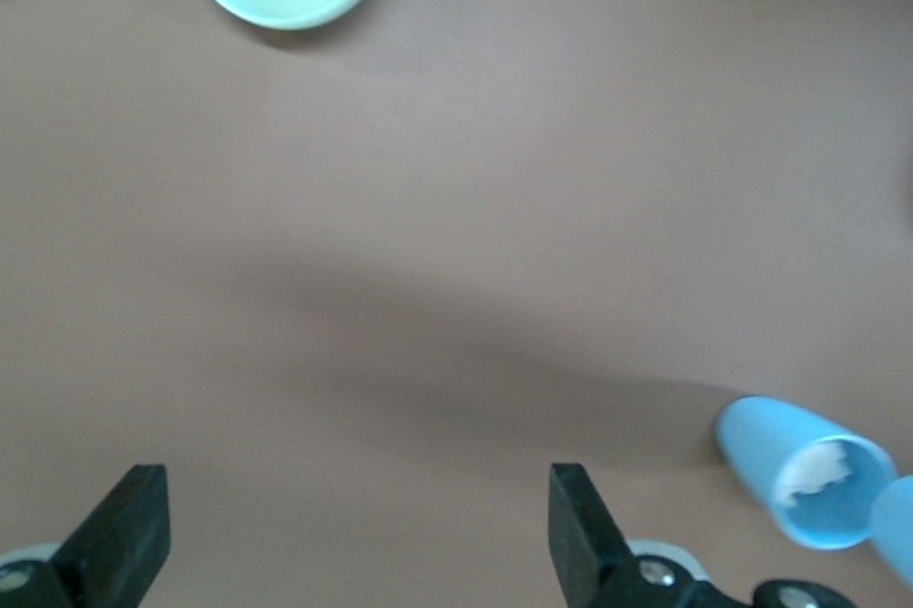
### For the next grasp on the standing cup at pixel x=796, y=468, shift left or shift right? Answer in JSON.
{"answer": "right"}

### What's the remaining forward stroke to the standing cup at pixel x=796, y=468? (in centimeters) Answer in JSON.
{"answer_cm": 28.5}

